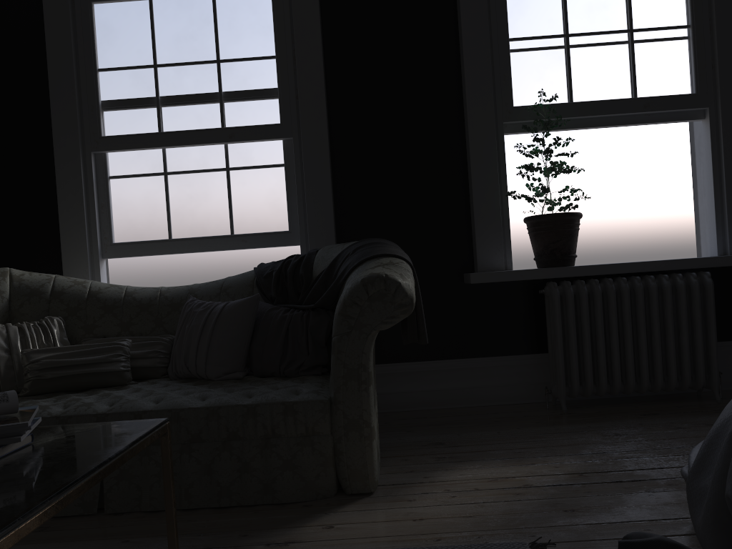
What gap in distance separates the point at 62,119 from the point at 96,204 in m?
0.60

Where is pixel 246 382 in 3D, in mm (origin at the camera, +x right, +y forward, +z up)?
(-582, 3100, -468)

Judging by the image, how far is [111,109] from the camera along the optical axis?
429cm

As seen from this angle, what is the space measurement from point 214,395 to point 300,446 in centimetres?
46

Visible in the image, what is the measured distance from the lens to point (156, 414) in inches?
108

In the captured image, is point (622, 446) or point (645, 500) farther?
point (622, 446)

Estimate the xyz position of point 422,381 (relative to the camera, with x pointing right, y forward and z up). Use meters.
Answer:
(0.39, 4.35, -0.65)

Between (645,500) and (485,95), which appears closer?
(645,500)

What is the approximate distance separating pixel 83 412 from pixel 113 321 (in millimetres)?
1008

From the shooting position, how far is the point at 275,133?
13.9 ft

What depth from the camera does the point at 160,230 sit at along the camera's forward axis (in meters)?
4.35

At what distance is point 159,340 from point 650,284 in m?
2.99

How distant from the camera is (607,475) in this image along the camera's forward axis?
2760 mm

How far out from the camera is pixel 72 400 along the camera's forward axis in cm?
293

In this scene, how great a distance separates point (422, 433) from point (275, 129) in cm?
220

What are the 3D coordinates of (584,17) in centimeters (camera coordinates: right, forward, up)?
(146, 423, 180)

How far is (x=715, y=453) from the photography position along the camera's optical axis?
76.3 inches

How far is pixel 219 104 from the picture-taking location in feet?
14.0

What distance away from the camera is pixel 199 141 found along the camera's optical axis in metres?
4.26

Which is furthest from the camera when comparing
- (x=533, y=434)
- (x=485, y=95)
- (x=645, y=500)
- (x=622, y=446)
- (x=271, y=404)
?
(x=485, y=95)

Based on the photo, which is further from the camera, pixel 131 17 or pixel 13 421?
pixel 131 17

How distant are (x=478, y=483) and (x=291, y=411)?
871 millimetres

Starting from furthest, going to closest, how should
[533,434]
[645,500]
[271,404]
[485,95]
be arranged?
[485,95], [533,434], [271,404], [645,500]
